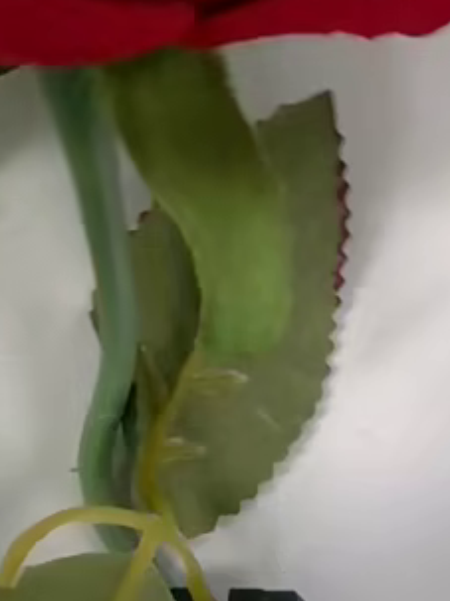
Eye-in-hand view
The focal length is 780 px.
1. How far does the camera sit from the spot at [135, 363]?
Around 101 mm
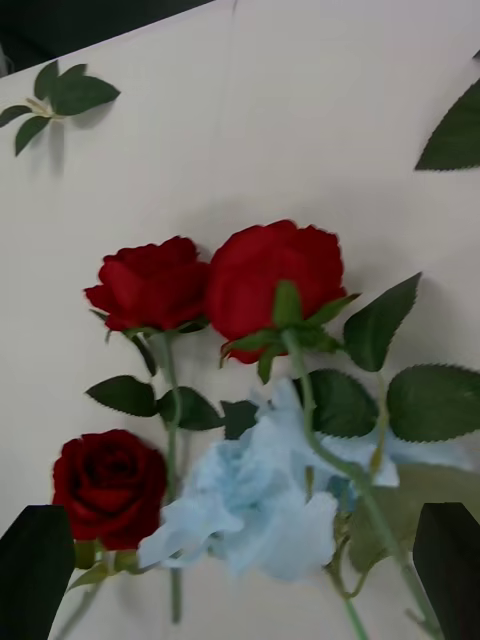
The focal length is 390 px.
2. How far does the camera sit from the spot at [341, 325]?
Around 250 mm
